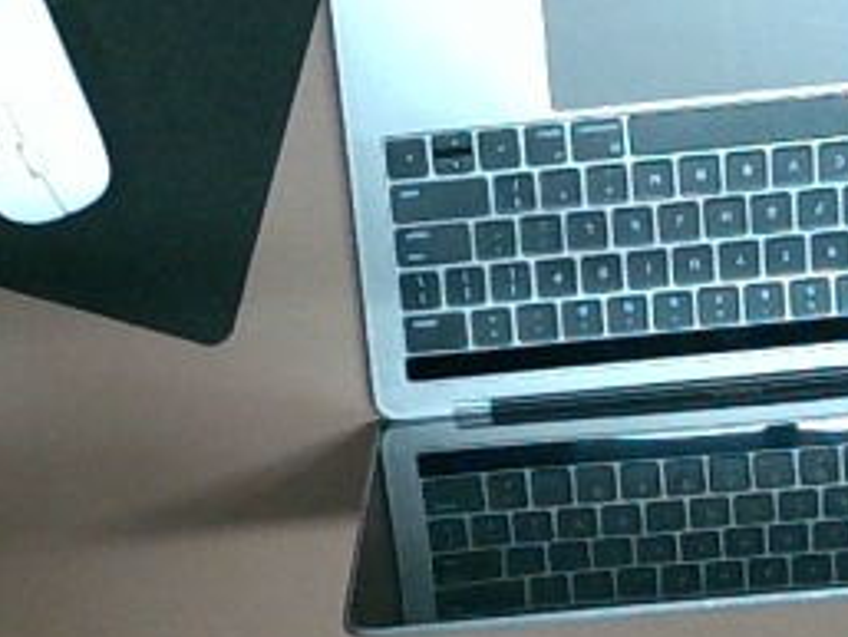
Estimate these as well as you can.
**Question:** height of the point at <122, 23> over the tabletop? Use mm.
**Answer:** 0

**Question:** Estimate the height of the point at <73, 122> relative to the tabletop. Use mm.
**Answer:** 20

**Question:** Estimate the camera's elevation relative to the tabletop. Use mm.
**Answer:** 528

